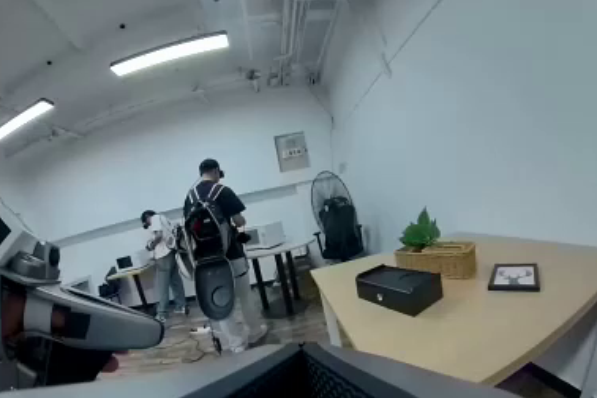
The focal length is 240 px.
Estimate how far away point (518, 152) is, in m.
0.86
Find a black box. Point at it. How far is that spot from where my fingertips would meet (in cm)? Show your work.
Where the fingertips would meet: at (292, 340), depth ≈ 10.7 cm
Black box: at (397, 289), depth ≈ 62.7 cm
Ahead = object depth - fingertip depth = 62.7 - 10.7 = 52.0 cm
Right of the fingertips ≈ 25.9 cm
Down from the fingertips ≈ 11.8 cm
Total distance = sqrt(ahead^2 + right^2 + down^2) = sqrt(52.0^2 + 25.9^2 + 11.8^2) = 59.3 cm
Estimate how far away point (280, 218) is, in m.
3.48
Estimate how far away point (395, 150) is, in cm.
197.9
